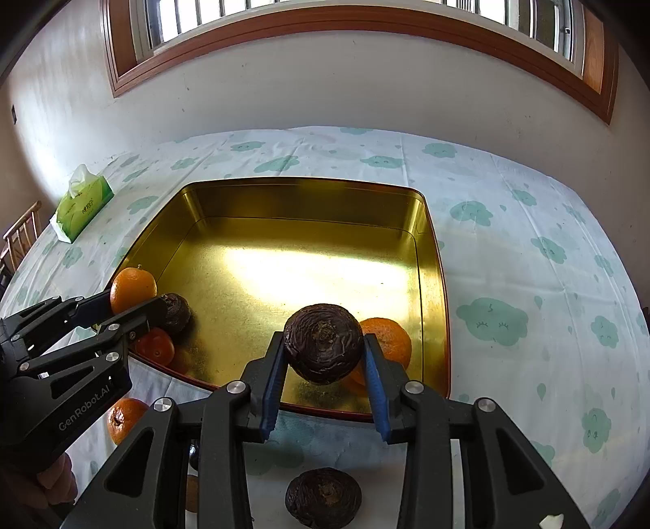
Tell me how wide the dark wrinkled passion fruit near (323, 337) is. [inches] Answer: 1.4 in
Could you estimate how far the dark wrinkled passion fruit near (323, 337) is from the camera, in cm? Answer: 10.6 cm
